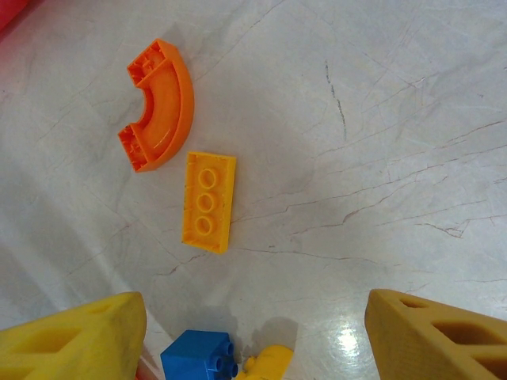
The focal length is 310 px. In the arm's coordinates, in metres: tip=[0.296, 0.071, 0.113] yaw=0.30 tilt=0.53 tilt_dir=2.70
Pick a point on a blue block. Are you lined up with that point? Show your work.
Blue block: pixel (201, 355)
Spot straight below the gripper: (323, 231)
Offset right in the image ~ -0.073 m
Offset up in the image ~ -0.085 m
Image right, in the arm's axes = (cos(yaw), sin(yaw)) = (cos(0.30), sin(0.30)) = (0.955, 0.296)
Image up, in the arm's axes = (-sin(yaw), cos(yaw)) = (-0.296, 0.955)
Move = offset right * image right + offset up * image up = -0.073 * (0.955, 0.296) + (-0.085) * (-0.296, 0.955) = (-0.045, -0.103) m
New position = tip + move = (0.296, 0.071) + (-0.045, -0.103) = (0.251, -0.032) m
Distance to move = sqrt((-0.045)**2 + (-0.103)**2) = 0.112 m
Lined up (within 0.02 m)? 0.112 >= 0.02, so no
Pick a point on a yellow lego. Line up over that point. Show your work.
Yellow lego: pixel (210, 172)
Spot straight below the gripper: (323, 231)
Offset right in the image ~ -0.072 m
Offset up in the image ~ 0.036 m
Image right, in the arm's axes = (cos(yaw), sin(yaw)) = (cos(0.30), sin(0.30)) = (0.955, 0.296)
Image up, in the arm's axes = (-sin(yaw), cos(yaw)) = (-0.296, 0.955)
Move = offset right * image right + offset up * image up = -0.072 * (0.955, 0.296) + 0.036 * (-0.296, 0.955) = (-0.079, 0.013) m
New position = tip + move = (0.296, 0.071) + (-0.079, 0.013) = (0.217, 0.084) m
Distance to move = sqrt((-0.079)**2 + 0.013**2) = 0.080 m
Lined up before the move (within 0.02 m)? 0.080 >= 0.02, so no
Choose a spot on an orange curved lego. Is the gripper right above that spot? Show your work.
Orange curved lego: pixel (150, 140)
Spot straight below the gripper: (323, 231)
Offset right in the image ~ -0.115 m
Offset up in the image ~ 0.058 m
Image right, in the arm's axes = (cos(yaw), sin(yaw)) = (cos(0.30), sin(0.30)) = (0.955, 0.296)
Image up, in the arm's axes = (-sin(yaw), cos(yaw)) = (-0.296, 0.955)
Move = offset right * image right + offset up * image up = -0.115 * (0.955, 0.296) + 0.058 * (-0.296, 0.955) = (-0.127, 0.021) m
New position = tip + move = (0.296, 0.071) + (-0.127, 0.021) = (0.169, 0.092) m
Distance to move = sqrt((-0.127)**2 + 0.021**2) = 0.129 m
Lined up (within 0.02 m)? 0.129 >= 0.02, so no
